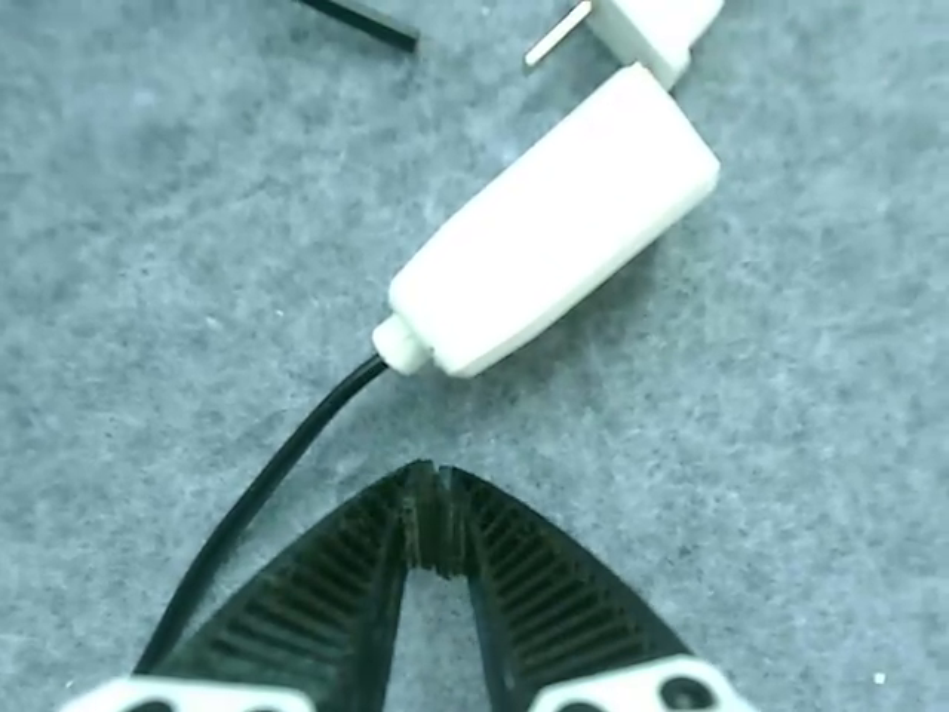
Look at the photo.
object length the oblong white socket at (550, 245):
5.7 cm
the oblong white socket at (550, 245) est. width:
2.1 cm
